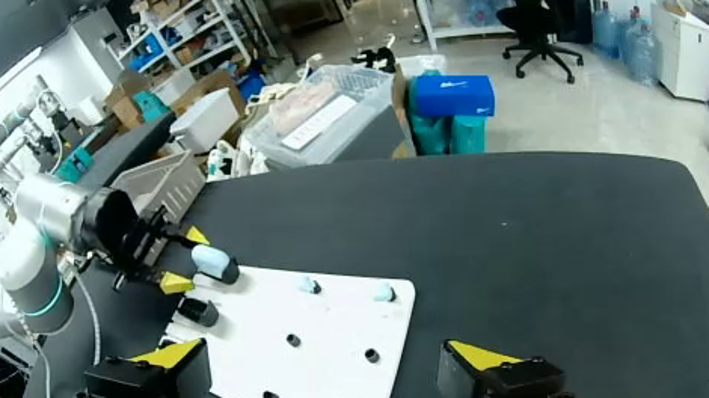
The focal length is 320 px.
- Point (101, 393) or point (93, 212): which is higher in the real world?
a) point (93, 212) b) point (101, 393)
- b
